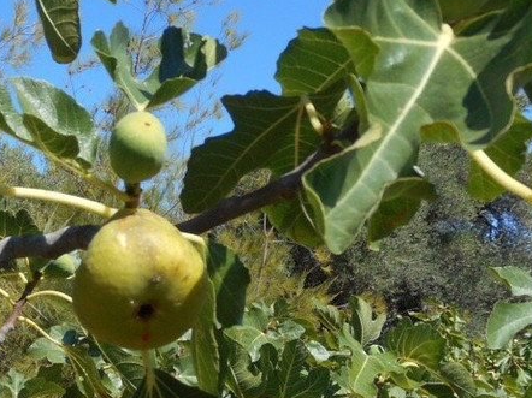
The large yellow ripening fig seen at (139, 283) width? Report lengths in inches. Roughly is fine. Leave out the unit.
2
